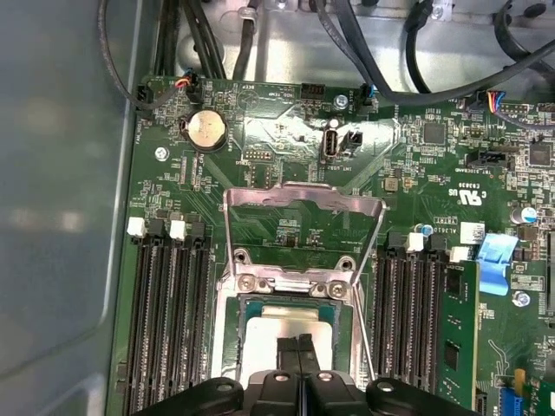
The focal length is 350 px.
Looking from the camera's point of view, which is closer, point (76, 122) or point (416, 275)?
point (76, 122)

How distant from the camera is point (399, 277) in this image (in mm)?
176

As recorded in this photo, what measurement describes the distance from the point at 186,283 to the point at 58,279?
59mm

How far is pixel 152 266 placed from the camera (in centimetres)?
17.8

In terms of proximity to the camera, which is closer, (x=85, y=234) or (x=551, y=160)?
(x=85, y=234)

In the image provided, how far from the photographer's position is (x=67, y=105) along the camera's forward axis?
0.133 m

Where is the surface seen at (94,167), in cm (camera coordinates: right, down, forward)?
(-8.2, -2.0, 15.5)

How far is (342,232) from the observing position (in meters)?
0.182

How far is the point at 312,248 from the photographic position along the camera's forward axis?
0.181 meters

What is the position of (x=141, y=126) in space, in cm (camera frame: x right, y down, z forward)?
(-7.3, -4.6, 18.6)

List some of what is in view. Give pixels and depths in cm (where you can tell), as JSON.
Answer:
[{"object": "green motherboard", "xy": [278, 120], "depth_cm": 18.6}, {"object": "cpu cover", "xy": [303, 198]}]

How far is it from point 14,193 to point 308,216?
125 mm

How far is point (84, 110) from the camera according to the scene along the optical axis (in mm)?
144

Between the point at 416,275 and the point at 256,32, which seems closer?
the point at 416,275

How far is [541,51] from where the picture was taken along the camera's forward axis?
17.0cm

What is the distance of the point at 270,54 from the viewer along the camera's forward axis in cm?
20.5

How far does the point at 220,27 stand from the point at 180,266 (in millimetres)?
146

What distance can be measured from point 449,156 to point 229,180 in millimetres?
119
